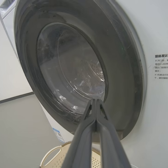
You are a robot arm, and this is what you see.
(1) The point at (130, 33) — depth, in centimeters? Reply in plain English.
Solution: The z-distance from the camera to the point at (130, 33) is 15.5 cm.
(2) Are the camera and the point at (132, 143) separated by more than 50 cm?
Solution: No
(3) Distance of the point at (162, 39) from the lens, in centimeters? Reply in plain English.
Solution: The point at (162, 39) lies at roughly 16.6 cm from the camera.
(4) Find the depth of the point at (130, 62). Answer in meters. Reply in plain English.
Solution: The range from the camera to the point at (130, 62) is 0.167 m.
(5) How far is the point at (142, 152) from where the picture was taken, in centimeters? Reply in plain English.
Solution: The camera is separated from the point at (142, 152) by 29.9 cm.
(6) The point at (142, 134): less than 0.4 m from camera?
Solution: Yes
